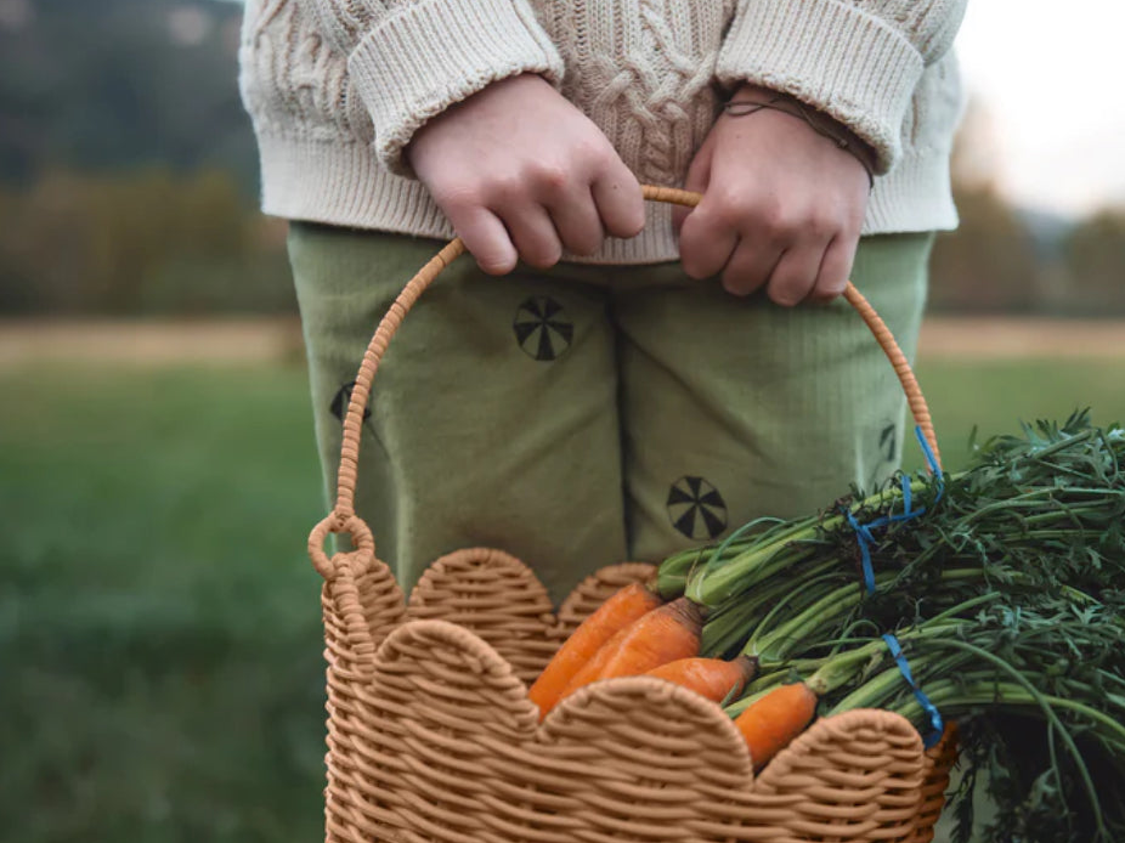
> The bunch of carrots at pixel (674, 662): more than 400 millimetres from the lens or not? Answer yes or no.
Yes.
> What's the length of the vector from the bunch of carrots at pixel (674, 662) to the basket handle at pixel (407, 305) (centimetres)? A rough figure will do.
18 centimetres.
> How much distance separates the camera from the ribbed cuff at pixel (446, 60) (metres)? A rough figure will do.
0.79 metres.
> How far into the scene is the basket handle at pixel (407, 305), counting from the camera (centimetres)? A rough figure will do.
82 centimetres.
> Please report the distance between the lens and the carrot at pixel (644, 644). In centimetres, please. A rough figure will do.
83 centimetres.
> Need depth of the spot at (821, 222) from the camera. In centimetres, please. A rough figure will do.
81 centimetres.
